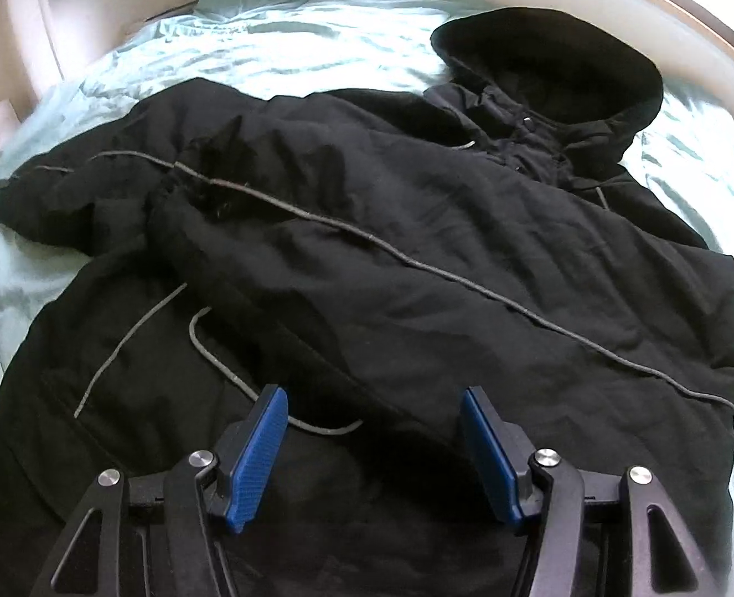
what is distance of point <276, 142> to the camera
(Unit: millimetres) 188 millimetres
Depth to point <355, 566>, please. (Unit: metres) 0.110 metres
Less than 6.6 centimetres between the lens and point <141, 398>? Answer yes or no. no
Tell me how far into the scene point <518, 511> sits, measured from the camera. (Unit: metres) 0.059 metres
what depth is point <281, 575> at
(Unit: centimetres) 10.5 centimetres
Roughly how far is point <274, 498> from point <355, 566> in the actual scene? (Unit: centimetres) 4.5 centimetres
